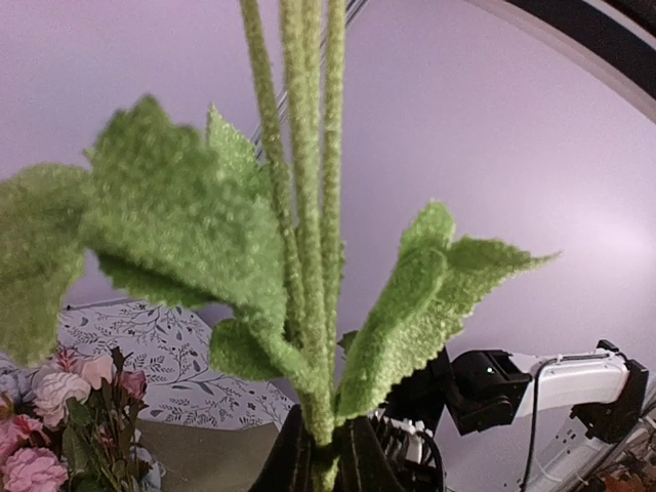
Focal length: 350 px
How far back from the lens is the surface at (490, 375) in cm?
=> 29.4 cm
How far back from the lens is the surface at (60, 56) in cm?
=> 28.4 cm
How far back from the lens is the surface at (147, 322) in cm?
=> 60.6 cm
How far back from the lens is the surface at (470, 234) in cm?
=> 61.6 cm
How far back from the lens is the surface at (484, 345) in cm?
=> 60.7 cm
